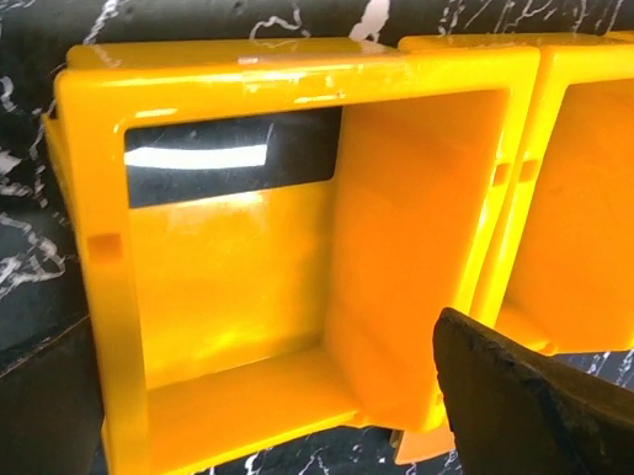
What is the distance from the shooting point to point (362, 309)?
224 millimetres

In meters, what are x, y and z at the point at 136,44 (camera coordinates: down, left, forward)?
(-0.058, 0.055, 0.159)

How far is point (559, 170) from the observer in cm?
26.1

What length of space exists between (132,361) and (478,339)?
0.268 feet

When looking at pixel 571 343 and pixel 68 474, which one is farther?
pixel 571 343

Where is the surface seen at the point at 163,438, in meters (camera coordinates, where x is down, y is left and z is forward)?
(0.080, 0.061, 0.206)

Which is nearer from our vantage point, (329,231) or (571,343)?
(329,231)

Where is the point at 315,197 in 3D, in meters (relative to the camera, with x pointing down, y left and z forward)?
(-0.017, 0.001, 0.224)

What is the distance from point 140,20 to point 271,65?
0.07 meters

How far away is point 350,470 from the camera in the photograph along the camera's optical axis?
0.34 metres

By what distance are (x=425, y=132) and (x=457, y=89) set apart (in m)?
0.04

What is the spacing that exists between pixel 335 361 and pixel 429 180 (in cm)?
11.2

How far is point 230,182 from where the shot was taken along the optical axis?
202 millimetres

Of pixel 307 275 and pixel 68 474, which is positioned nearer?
pixel 68 474

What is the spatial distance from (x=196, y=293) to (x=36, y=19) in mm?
114

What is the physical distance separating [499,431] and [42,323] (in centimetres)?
16.3

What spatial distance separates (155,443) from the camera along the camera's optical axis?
0.668 ft

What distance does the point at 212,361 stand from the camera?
0.24m

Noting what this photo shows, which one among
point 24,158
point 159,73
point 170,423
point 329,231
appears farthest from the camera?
point 329,231

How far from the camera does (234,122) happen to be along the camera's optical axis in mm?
191

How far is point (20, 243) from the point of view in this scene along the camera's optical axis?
17.5 cm

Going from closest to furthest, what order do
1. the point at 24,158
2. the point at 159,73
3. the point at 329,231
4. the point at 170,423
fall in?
the point at 159,73
the point at 24,158
the point at 170,423
the point at 329,231

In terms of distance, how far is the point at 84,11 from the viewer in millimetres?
154
